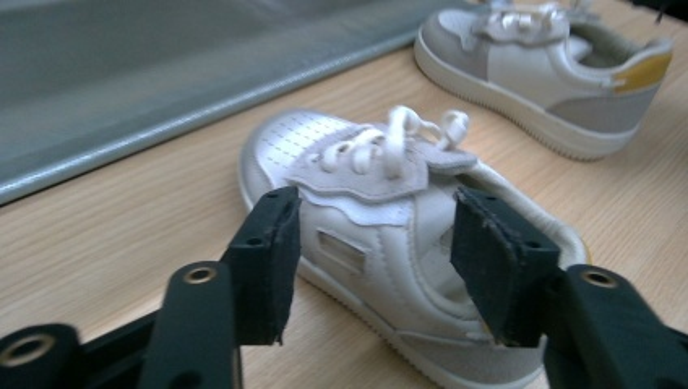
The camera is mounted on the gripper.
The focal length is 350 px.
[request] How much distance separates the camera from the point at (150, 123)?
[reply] 214 mm.
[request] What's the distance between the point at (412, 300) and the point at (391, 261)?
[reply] 14 mm.
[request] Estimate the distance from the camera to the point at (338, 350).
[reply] 145 mm.
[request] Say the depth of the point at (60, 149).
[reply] 195 mm.
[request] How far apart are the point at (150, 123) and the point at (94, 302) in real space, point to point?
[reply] 111 mm.
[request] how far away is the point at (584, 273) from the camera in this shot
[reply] 67 mm.
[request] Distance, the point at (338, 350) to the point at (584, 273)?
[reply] 104 mm.
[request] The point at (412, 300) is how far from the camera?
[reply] 111 mm.
